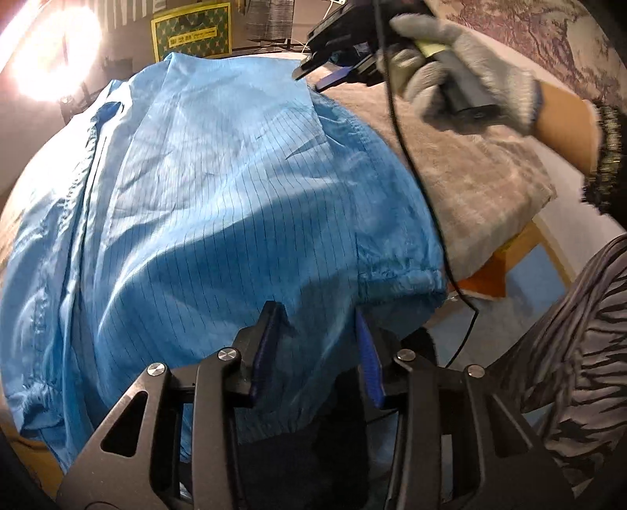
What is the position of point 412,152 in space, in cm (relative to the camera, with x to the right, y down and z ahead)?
(10.7, -10.6, 23.4)

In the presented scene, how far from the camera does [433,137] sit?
0.871 feet

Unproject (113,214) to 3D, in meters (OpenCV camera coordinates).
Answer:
(-0.164, -0.029, 0.145)

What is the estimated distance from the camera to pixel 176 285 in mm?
105

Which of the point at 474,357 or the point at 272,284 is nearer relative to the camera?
the point at 272,284

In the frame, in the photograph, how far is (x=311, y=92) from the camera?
0.251m

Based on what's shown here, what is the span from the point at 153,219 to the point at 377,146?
0.194 m

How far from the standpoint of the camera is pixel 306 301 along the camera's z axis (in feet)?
0.387

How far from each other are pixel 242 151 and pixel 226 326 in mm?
151

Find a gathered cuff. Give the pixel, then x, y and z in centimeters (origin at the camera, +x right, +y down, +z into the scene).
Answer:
[407, 274], at (5.5, 1.5, 13.5)

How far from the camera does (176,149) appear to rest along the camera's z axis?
19.8 centimetres

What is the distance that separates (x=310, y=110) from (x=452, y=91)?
0.136m

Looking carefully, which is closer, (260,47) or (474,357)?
(474,357)

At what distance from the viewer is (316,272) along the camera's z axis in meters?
0.125

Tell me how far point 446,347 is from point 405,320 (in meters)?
0.398

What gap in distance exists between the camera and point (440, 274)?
0.455 feet

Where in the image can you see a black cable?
[416, 175]

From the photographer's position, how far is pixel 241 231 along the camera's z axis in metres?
0.117

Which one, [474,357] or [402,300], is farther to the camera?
[474,357]
